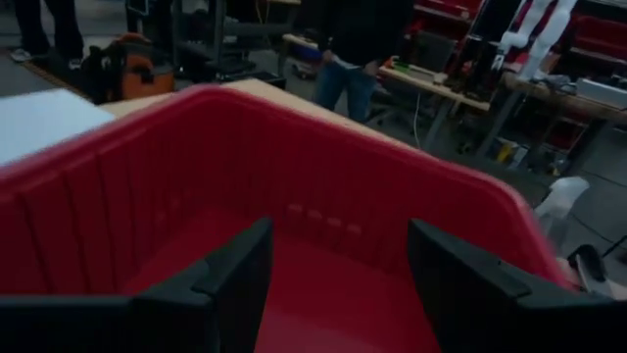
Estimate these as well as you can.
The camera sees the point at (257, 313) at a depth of 3.4 in.
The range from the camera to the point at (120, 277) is 14.2 in.
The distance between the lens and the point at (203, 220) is 19.2 in.
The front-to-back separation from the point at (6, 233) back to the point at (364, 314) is 8.0 in.
